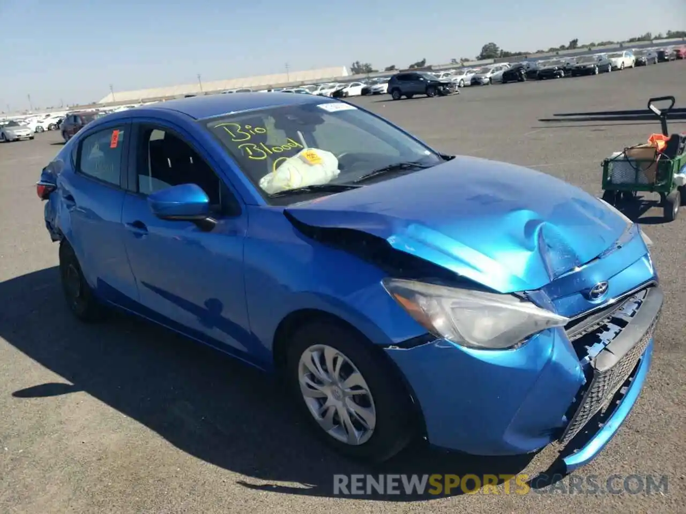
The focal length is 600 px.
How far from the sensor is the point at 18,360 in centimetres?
453

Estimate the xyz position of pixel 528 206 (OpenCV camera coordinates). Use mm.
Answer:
(900, -243, 2924)

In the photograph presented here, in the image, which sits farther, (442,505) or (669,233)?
(669,233)

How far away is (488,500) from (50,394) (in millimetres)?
2856

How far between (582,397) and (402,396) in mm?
727

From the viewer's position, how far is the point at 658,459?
2.73m

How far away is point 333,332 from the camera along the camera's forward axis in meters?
2.70

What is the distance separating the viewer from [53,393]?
3922 millimetres

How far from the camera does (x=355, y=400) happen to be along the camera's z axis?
9.11 ft

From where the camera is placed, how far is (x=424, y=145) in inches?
167

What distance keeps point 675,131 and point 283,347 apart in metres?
12.4

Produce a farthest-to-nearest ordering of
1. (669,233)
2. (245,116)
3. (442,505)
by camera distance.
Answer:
(669,233) > (245,116) > (442,505)

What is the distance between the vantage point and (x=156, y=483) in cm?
295

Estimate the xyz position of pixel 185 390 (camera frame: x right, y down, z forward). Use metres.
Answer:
(-0.99, 0.84, 3.81)

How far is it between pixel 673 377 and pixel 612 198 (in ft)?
13.4

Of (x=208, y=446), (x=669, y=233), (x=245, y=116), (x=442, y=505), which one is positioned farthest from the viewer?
(x=669, y=233)

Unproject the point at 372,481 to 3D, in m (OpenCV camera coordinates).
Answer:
(0.14, 1.05, 2.81)

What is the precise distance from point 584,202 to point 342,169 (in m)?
1.37

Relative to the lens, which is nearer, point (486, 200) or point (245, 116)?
point (486, 200)

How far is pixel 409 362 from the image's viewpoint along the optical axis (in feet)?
8.02

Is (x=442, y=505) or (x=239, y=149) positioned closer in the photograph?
(x=442, y=505)

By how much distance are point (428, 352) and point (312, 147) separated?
1.79m

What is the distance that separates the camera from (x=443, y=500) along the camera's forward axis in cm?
264
